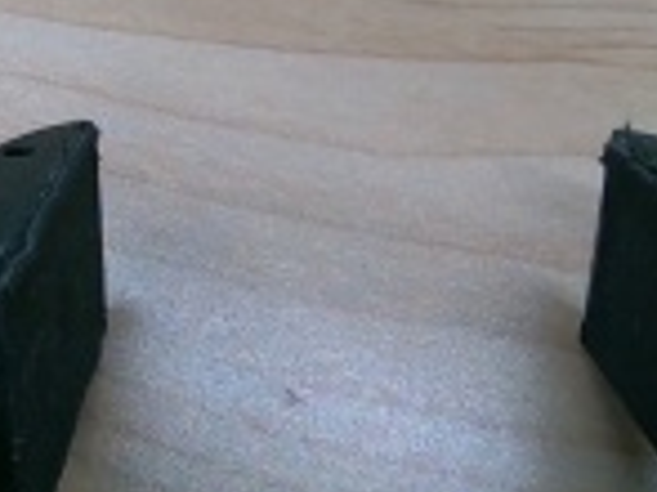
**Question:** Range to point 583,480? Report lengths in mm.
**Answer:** 101 mm

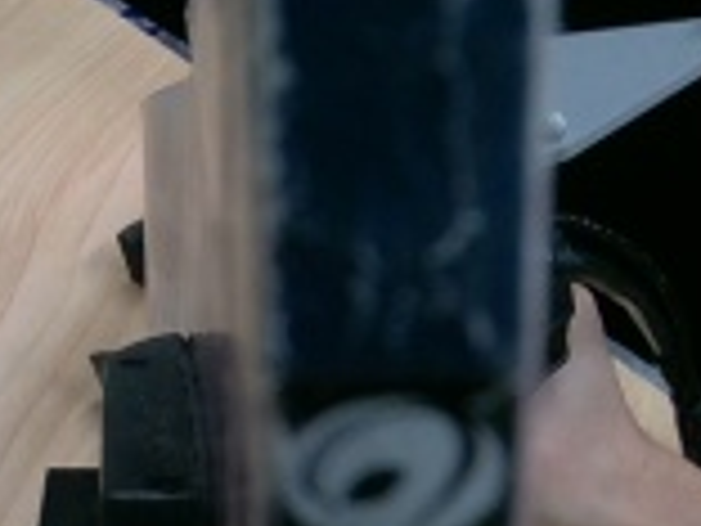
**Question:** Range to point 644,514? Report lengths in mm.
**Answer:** 317 mm

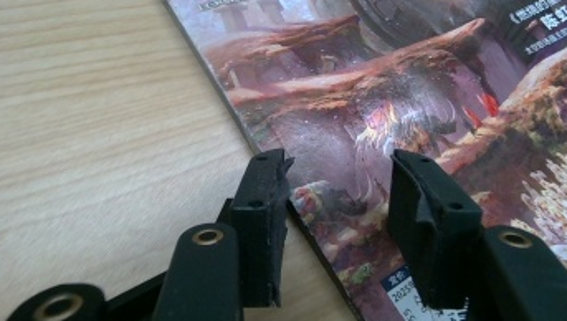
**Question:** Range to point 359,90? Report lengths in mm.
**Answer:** 126 mm

